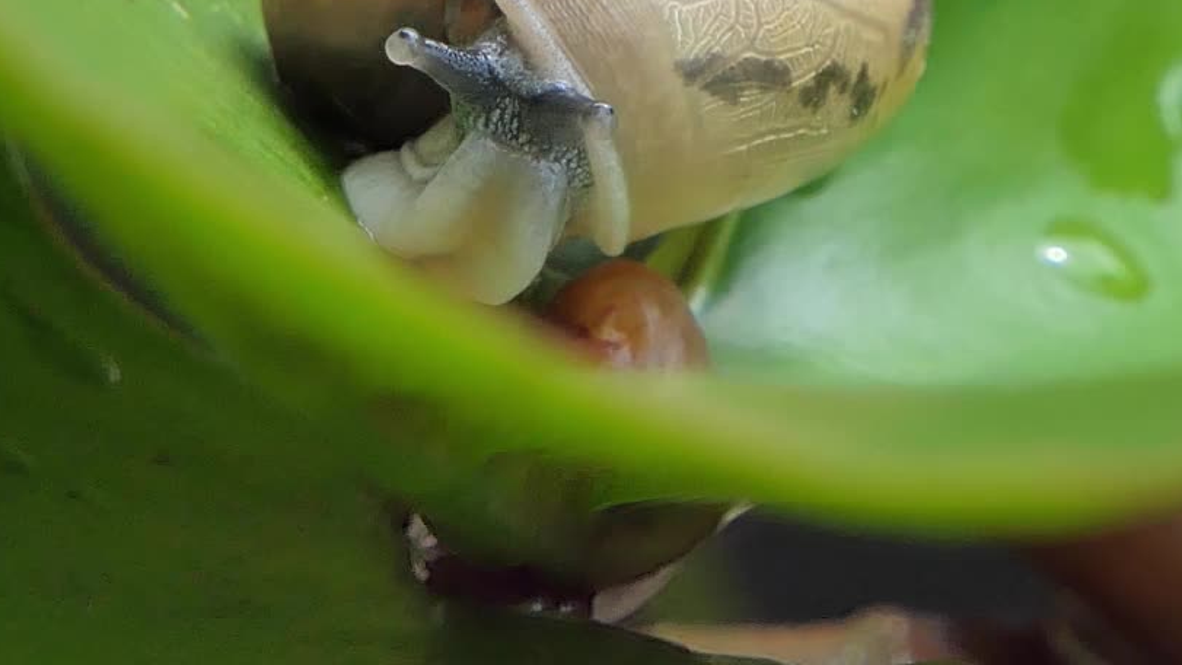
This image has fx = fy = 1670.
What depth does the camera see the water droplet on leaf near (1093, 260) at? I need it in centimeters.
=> Roughly 4.2cm.
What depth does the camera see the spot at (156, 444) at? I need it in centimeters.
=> Roughly 3.5cm.
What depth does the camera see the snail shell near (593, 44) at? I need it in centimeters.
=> Roughly 4.1cm.
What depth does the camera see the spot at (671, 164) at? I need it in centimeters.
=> Roughly 4.2cm.
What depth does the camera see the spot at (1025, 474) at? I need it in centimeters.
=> Roughly 1.8cm.
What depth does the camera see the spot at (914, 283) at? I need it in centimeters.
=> Roughly 4.3cm.
